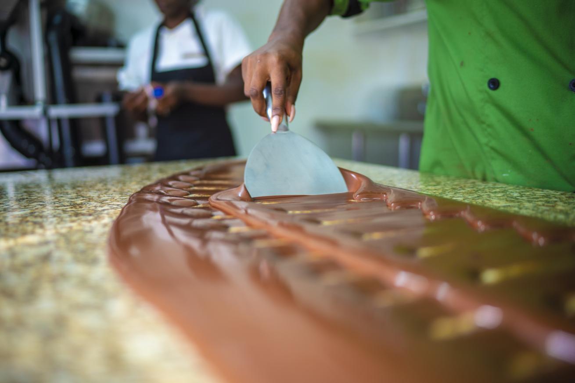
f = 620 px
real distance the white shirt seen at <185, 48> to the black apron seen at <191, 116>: 0.24 m.
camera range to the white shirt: 2.12 m.
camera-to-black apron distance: 2.11 m.
